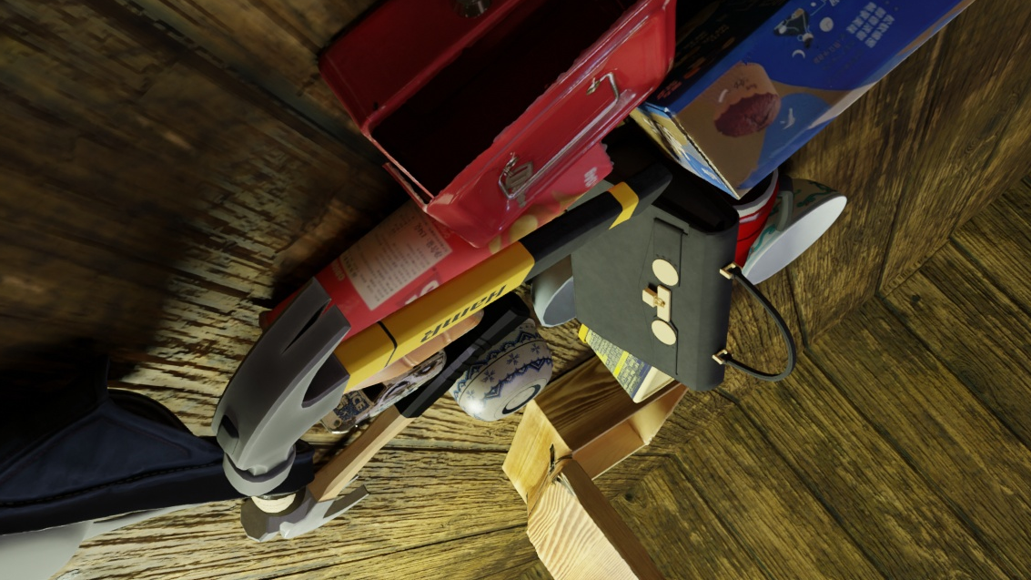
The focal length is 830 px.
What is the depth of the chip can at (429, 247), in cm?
53.0
